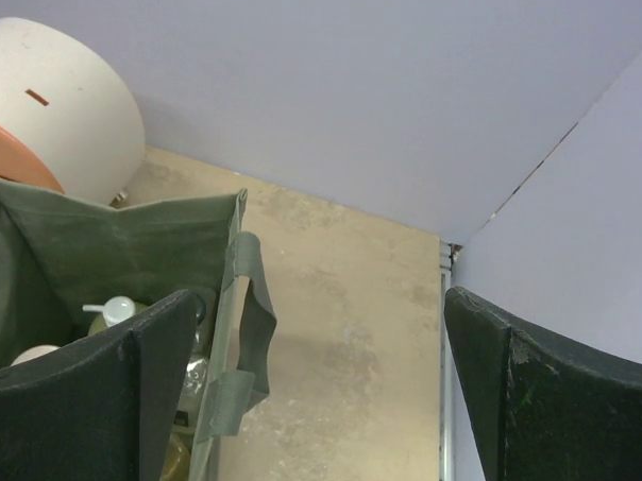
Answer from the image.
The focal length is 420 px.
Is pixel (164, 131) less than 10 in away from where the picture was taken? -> No.
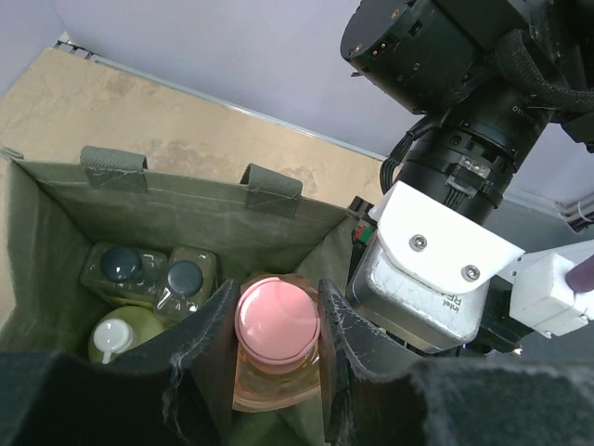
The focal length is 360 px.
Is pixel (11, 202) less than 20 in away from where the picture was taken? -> Yes.
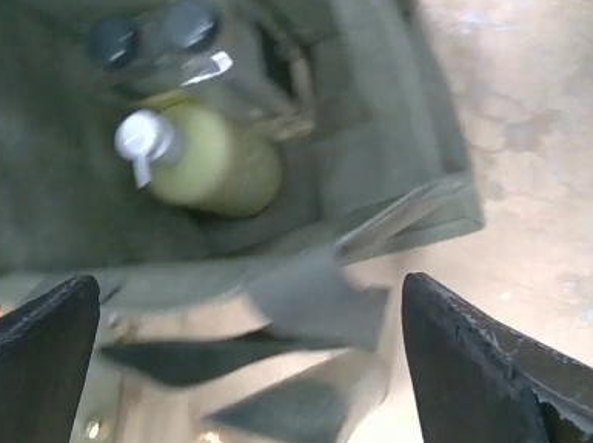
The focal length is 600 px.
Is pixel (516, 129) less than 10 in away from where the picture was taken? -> No.
